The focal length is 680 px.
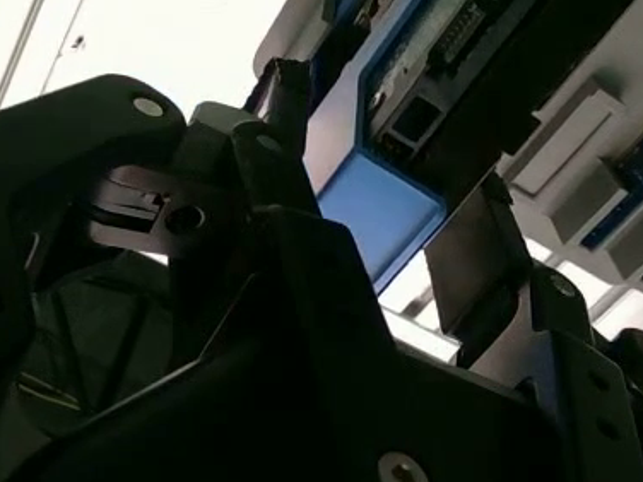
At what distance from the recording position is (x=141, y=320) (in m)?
1.38

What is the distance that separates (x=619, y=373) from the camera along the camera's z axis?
3.80 inches

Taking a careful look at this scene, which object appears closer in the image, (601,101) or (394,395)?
(394,395)

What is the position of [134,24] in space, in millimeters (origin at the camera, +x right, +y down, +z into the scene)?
(-76, -88, 270)

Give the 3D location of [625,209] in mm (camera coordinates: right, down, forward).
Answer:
(124, -13, 274)

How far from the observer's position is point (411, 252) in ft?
0.42

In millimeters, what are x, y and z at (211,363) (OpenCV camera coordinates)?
(-12, 14, 78)

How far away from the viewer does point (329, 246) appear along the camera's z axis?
0.292ft

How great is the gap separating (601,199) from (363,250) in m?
0.19

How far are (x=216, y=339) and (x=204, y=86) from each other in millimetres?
210

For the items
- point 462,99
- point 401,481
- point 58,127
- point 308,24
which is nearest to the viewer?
point 401,481

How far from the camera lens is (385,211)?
4.89 inches

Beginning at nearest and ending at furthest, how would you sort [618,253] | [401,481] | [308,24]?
[401,481], [308,24], [618,253]

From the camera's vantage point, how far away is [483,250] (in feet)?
0.43

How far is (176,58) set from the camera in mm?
278

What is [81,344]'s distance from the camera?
140.6 cm

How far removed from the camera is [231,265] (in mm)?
101

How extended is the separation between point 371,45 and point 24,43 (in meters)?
0.19

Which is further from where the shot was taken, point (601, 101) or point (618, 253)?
point (618, 253)

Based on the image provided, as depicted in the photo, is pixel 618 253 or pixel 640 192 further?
pixel 618 253

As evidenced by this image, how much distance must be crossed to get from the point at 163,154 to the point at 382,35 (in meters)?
0.06

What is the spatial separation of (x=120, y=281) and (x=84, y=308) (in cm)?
10.2

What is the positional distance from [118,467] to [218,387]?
0.01 meters
